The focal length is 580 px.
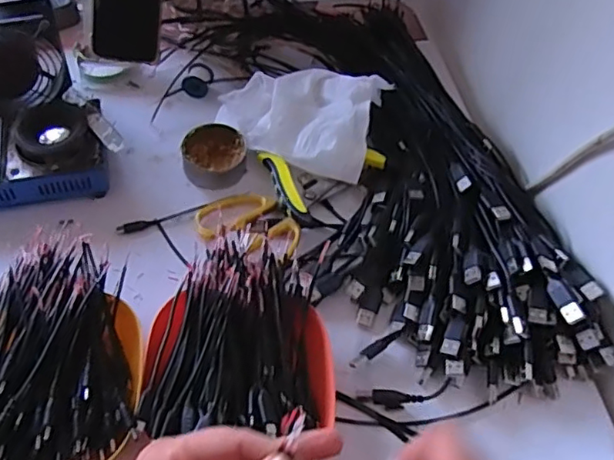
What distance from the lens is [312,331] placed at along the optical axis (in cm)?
44.8

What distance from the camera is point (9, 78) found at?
555 mm

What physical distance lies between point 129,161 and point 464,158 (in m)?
0.323

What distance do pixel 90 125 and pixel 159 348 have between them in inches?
8.72

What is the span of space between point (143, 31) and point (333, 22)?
0.749 ft

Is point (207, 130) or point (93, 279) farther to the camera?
point (207, 130)

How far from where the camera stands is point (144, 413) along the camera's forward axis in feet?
1.299

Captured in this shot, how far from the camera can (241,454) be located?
28.9 cm

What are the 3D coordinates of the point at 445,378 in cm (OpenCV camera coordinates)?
(9.9, 10.9, 45.6)

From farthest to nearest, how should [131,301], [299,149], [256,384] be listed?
1. [299,149]
2. [131,301]
3. [256,384]

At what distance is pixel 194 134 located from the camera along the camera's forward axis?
564 mm

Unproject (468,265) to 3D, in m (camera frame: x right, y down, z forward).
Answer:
(0.124, 0.027, 0.486)

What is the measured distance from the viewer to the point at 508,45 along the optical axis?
1.962ft

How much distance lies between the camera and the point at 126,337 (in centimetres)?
43.2

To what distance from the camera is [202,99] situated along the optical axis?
0.622 meters

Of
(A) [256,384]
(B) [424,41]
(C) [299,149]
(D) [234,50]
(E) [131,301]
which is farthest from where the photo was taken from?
(B) [424,41]

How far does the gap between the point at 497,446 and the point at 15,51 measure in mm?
553

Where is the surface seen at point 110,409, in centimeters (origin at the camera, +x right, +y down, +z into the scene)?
(-13.6, 12.4, 39.1)

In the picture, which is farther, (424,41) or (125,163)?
(424,41)

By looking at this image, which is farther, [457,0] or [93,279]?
[457,0]

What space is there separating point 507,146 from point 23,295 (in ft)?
1.530

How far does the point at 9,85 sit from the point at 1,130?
6.9 centimetres

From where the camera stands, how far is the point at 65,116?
513 millimetres
